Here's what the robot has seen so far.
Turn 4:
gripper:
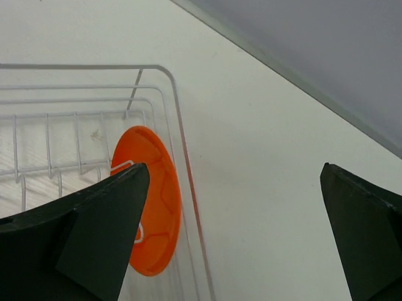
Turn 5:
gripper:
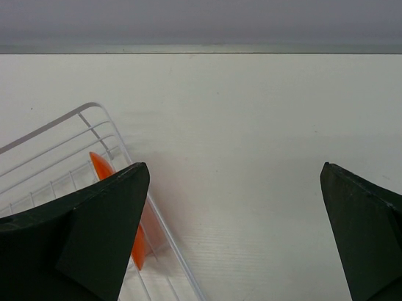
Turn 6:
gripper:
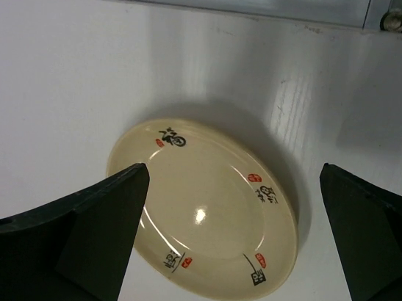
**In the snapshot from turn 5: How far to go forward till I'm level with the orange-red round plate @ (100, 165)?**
9.6 centimetres

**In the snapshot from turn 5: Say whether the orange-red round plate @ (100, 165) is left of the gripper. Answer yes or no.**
yes

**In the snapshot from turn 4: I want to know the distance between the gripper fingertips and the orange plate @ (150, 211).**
15.4 centimetres

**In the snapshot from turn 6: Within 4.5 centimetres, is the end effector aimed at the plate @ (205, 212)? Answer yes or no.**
no

